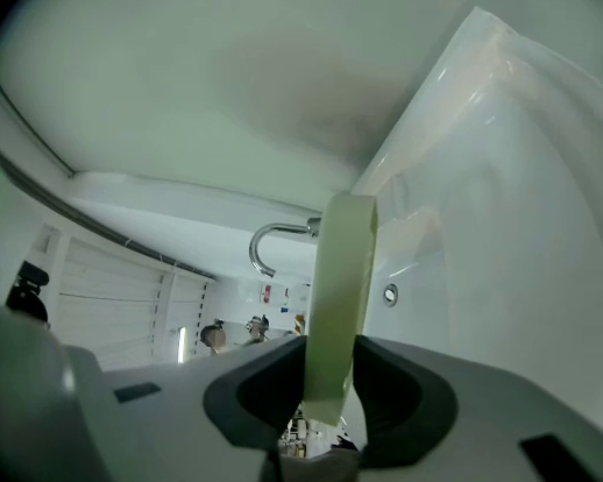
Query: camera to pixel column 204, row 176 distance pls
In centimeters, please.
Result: about 66.9cm
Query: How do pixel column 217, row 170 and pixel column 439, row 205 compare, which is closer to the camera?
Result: pixel column 439, row 205
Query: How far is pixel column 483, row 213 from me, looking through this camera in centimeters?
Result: about 11.7cm
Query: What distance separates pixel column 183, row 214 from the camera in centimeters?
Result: about 71.2cm
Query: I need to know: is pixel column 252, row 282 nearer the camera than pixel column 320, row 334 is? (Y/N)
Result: N
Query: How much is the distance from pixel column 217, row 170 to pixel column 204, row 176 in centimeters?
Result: about 9.2cm
